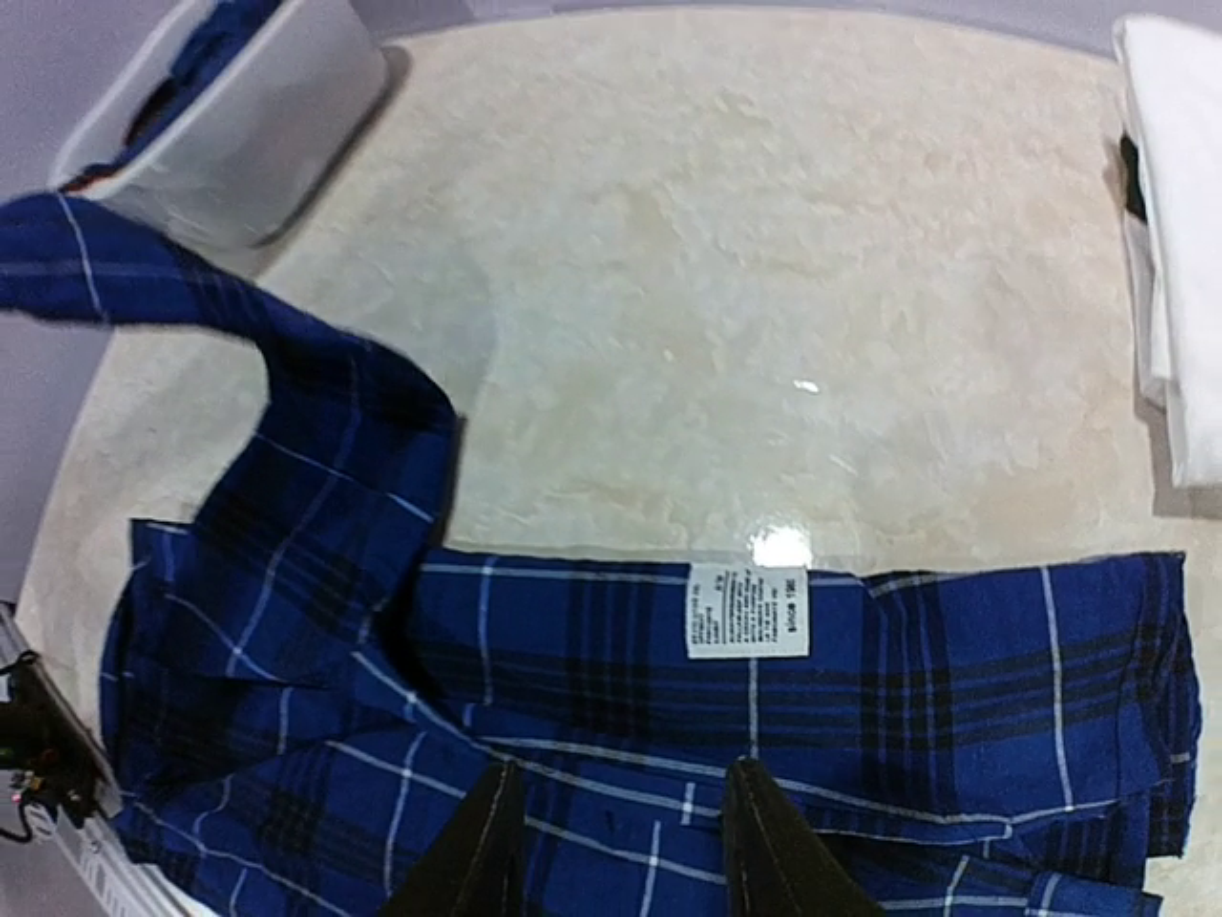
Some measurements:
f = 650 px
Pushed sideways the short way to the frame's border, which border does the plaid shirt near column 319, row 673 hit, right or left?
left
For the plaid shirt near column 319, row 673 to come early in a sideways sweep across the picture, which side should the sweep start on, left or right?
left
